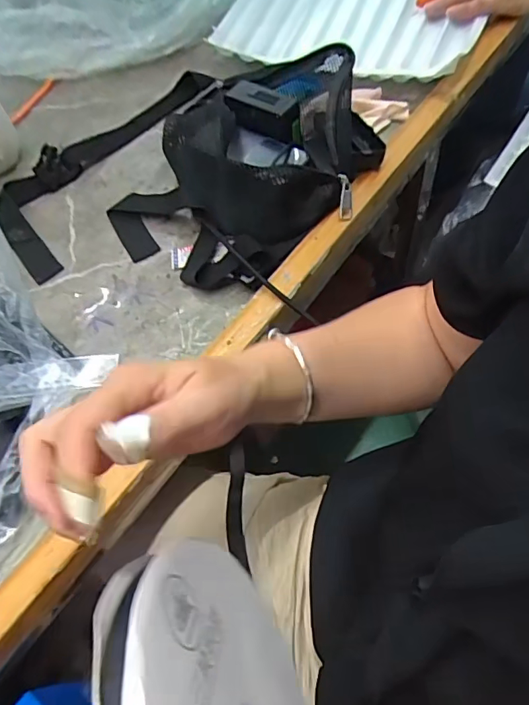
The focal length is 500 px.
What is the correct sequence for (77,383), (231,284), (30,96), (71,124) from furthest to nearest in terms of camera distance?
(30,96) > (71,124) > (231,284) > (77,383)

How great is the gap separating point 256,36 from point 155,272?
46.5 centimetres

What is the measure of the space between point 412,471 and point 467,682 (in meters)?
0.11

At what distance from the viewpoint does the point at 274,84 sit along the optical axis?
22.85 inches

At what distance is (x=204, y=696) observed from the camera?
0.21 m

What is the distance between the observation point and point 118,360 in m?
0.47

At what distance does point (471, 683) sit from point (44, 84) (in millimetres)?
820

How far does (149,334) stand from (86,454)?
280 mm

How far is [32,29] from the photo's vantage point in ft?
2.14

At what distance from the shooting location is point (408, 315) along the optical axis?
365 mm

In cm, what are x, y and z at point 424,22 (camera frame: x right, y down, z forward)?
(20.9, -42.3, 65.6)

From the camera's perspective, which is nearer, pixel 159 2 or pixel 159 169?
pixel 159 169

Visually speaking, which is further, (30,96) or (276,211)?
(30,96)

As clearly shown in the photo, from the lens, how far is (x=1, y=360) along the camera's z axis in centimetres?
47.4

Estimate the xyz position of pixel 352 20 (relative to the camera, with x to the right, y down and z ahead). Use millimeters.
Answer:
(120, -444, 689)

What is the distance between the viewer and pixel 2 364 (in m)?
0.47

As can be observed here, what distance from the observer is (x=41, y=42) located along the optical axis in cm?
66.5

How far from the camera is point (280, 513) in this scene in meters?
0.45

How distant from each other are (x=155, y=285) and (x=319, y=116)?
0.28 metres

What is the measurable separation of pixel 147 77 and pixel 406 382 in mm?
563

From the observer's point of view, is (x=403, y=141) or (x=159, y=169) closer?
(x=403, y=141)

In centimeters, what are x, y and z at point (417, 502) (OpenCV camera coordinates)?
(9.0, 8.9, 28.3)

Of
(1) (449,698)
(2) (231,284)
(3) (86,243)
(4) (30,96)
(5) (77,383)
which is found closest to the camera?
(1) (449,698)
